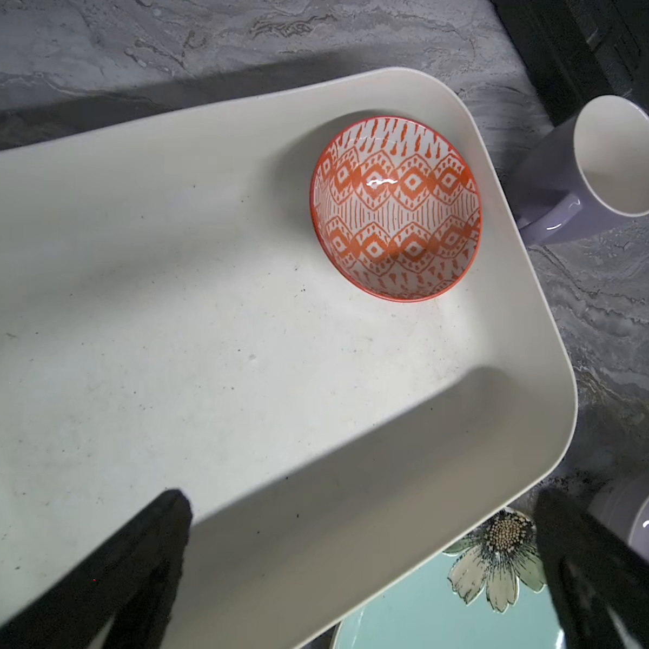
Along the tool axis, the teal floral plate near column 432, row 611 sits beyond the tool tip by 7.9cm.
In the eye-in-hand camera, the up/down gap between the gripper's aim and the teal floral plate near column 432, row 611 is 21.3cm down.
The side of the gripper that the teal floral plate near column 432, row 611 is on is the right.
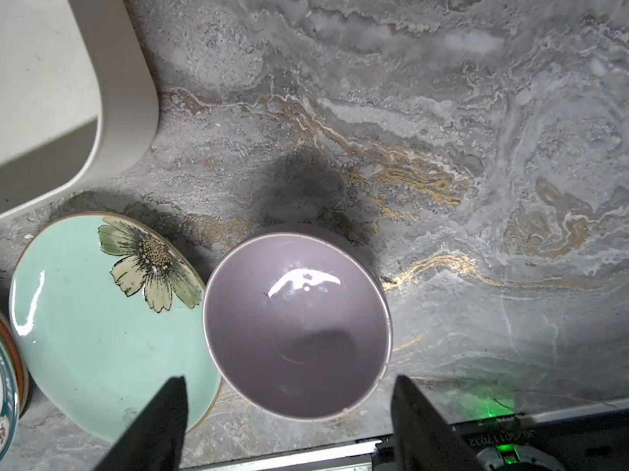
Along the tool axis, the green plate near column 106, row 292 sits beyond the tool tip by 17.4cm.
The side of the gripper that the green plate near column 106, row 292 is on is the left.
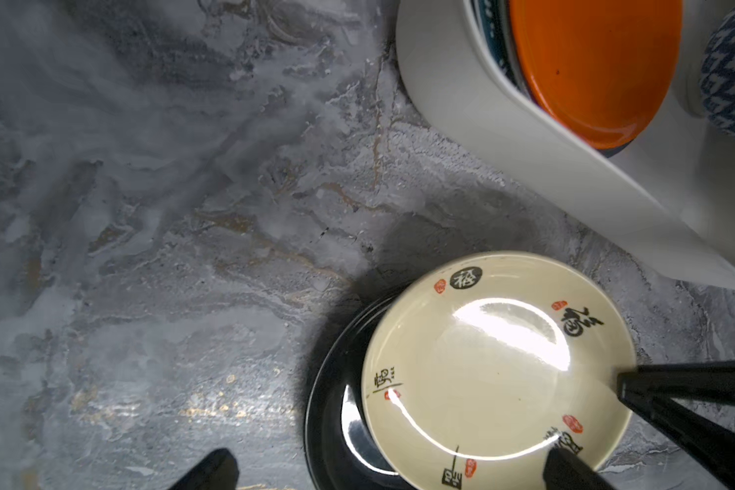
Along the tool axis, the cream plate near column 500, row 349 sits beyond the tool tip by 10.0cm.
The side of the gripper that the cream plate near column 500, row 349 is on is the right.
